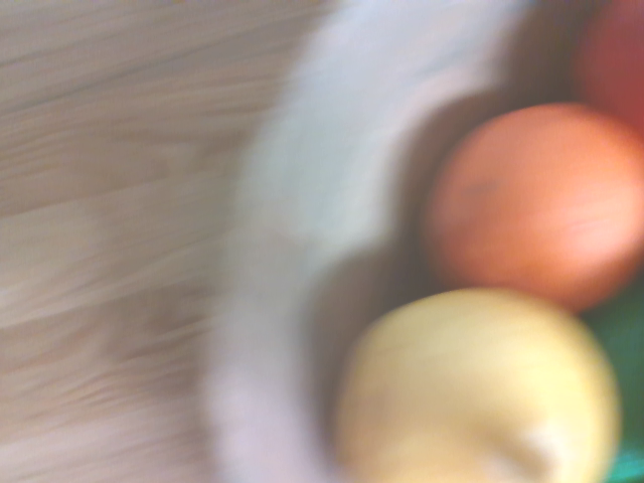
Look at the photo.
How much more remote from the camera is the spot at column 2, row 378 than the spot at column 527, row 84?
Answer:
Something like 0.047 m.
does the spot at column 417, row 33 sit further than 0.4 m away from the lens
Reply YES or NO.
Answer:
NO.
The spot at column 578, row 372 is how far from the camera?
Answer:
Its depth is about 0.158 m.
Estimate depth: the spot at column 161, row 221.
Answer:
0.279 m, roughly.
